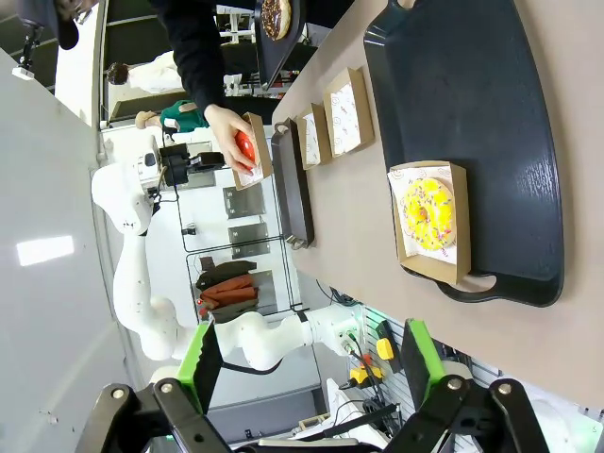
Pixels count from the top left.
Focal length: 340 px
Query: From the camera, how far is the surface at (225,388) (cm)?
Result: 415.9
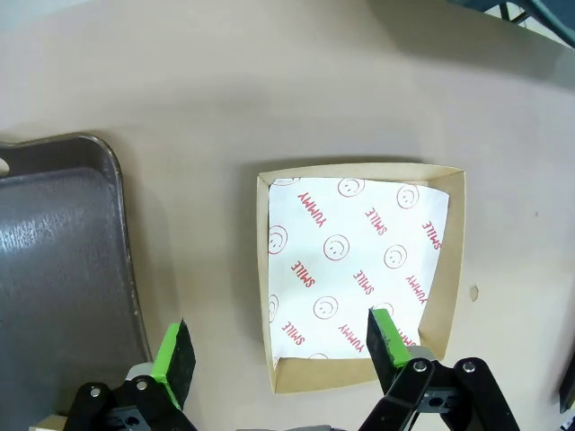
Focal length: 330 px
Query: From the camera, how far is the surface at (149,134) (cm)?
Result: 18.5
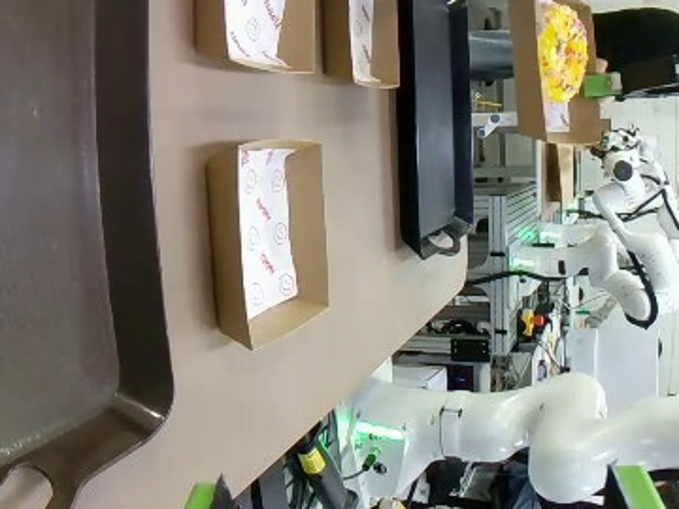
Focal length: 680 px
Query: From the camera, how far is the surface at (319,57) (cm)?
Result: 62.5
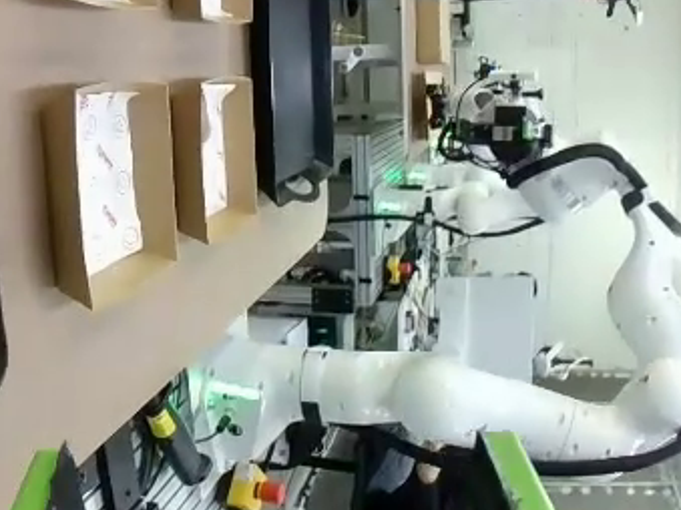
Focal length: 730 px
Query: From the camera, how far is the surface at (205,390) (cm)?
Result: 103.8
